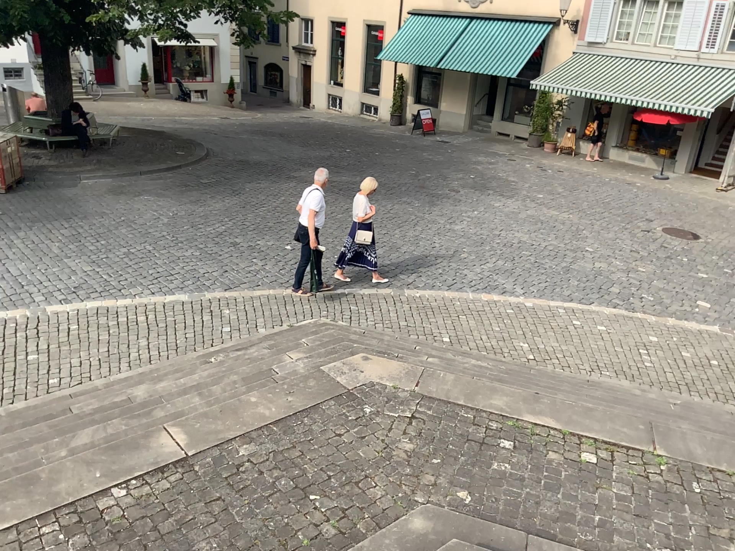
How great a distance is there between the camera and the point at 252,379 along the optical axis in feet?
14.8

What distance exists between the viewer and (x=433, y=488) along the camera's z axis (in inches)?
132

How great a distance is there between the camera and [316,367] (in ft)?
15.0

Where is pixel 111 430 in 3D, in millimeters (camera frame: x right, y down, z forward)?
(-1587, 984, 3877)

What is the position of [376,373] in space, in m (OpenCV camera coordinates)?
(0.11, 0.71, 4.47)

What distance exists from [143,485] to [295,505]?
85 cm

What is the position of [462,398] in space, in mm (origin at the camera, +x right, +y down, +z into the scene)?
(698, 853, 4223)

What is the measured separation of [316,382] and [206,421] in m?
0.84

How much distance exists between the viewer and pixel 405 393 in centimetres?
424

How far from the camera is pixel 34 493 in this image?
314 cm

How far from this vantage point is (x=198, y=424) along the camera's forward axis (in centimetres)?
382

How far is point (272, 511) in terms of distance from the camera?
3.12m

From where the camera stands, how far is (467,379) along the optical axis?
14.7 feet

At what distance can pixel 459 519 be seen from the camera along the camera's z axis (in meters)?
2.99
